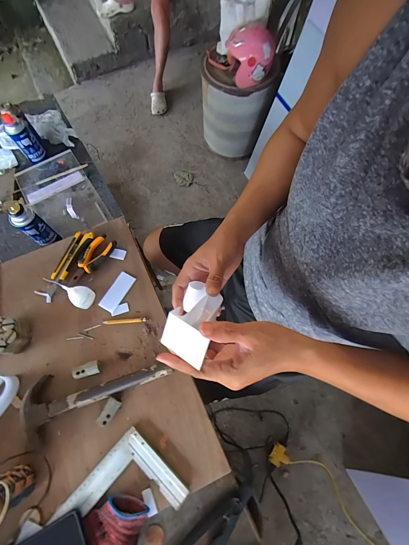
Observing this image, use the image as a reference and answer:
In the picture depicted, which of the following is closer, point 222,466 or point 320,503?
point 222,466

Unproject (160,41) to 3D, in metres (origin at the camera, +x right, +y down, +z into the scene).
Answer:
(-0.289, -1.527, 1.733)

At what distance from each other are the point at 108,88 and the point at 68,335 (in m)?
2.025

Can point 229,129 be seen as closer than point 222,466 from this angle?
No

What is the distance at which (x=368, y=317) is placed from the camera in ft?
1.012

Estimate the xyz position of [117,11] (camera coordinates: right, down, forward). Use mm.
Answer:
(-569, -1715, 1717)

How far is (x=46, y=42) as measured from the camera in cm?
203.2

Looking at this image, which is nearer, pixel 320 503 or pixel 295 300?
pixel 295 300

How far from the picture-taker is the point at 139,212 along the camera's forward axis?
5.047 feet

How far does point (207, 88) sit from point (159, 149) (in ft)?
1.588

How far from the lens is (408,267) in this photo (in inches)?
9.22

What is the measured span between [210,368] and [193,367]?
0.018 metres

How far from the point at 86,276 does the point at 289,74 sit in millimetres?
1225

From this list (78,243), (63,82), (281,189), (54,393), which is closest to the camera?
(281,189)

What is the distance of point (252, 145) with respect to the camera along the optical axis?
1590mm

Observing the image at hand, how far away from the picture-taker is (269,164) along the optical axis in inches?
17.93

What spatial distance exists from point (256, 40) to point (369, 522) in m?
2.058

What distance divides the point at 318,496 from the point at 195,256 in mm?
1233

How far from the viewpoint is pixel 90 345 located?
0.554 meters

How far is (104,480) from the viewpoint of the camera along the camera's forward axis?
46.5 centimetres

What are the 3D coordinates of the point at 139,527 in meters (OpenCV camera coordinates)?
(-0.111, 0.434, 0.445)

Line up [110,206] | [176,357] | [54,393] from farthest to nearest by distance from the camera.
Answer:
[110,206] > [54,393] > [176,357]

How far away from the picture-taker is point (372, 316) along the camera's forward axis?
0.992ft
